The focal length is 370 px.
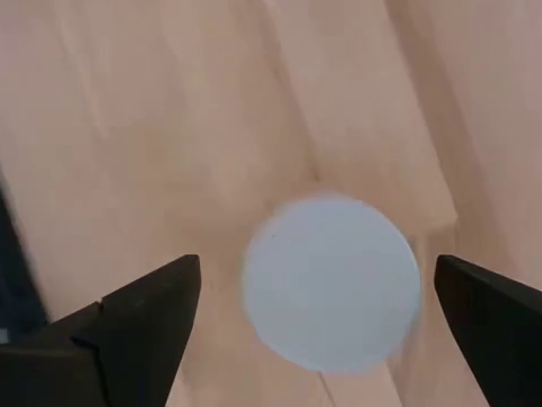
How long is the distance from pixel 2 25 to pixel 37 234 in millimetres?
101

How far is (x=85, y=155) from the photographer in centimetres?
17.5

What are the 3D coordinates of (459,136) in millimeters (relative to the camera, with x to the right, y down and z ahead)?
(75, -27, 143)

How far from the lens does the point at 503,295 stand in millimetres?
76

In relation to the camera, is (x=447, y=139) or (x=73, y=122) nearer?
(x=447, y=139)

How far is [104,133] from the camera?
172mm

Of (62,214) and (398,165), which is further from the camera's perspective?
(62,214)

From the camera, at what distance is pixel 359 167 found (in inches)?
5.94

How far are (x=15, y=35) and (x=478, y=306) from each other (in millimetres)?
221

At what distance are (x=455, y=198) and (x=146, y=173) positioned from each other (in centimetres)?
13.3

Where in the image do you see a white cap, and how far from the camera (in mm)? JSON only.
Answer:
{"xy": [331, 280], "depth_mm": 88}

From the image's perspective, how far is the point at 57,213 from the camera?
179 millimetres

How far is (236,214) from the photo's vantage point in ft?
0.532

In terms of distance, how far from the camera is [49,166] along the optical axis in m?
0.179

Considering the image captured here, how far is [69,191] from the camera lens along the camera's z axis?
0.581ft

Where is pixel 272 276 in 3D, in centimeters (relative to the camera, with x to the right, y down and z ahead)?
(0.1, 1.8, 9.0)

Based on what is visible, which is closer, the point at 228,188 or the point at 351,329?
the point at 351,329
